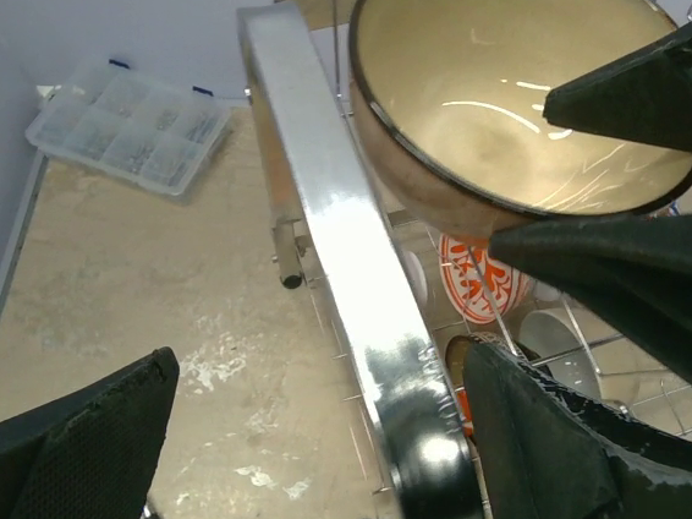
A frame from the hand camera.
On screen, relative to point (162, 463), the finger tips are higher.
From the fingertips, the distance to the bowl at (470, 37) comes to 15.1 cm.
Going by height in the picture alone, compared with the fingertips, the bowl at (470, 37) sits higher.
